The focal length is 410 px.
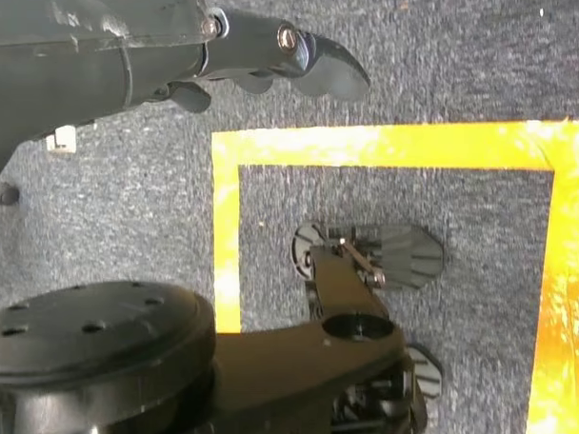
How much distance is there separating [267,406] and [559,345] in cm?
53.3

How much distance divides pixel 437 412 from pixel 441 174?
1.208ft

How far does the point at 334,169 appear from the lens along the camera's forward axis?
679 millimetres

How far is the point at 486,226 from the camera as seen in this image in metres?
0.586

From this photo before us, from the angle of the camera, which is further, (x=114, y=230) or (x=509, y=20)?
(x=114, y=230)

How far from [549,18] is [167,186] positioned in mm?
699

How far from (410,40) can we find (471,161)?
0.193 meters

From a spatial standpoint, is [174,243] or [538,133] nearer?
[538,133]

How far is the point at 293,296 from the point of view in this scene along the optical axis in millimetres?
755

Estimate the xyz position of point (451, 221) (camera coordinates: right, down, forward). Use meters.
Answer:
(0.232, 0.006, 0.605)

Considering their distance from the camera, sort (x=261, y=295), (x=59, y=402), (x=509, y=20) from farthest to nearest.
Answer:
(x=261, y=295), (x=509, y=20), (x=59, y=402)

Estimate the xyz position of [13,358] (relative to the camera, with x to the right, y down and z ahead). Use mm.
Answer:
(-102, 53, 146)

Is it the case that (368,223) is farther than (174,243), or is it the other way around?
(174,243)

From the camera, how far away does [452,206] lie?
60.1cm

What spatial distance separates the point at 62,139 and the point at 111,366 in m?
1.042

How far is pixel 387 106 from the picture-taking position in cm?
62.4

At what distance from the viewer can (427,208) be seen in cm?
61.8

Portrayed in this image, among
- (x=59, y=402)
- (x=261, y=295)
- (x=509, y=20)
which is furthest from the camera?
(x=261, y=295)

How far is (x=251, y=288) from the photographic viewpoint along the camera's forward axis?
0.795 metres

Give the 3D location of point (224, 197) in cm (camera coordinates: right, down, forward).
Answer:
(-12.9, -3.8, 79.7)

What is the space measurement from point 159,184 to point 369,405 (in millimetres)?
732

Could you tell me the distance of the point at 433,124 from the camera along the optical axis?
0.597m

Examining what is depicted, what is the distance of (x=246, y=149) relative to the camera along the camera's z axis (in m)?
0.756
